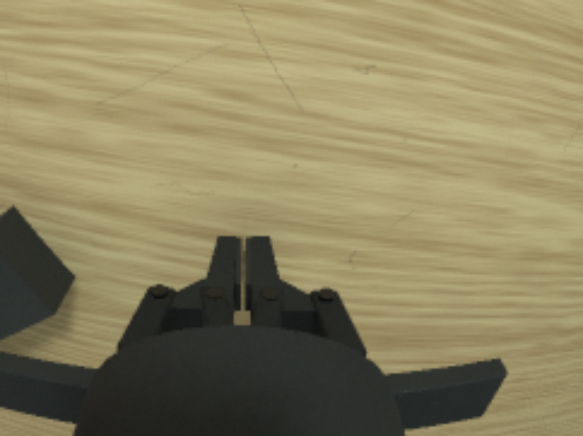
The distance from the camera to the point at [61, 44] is 0.118 metres.
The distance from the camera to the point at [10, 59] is 0.119 metres.
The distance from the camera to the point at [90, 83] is 0.125 metres.
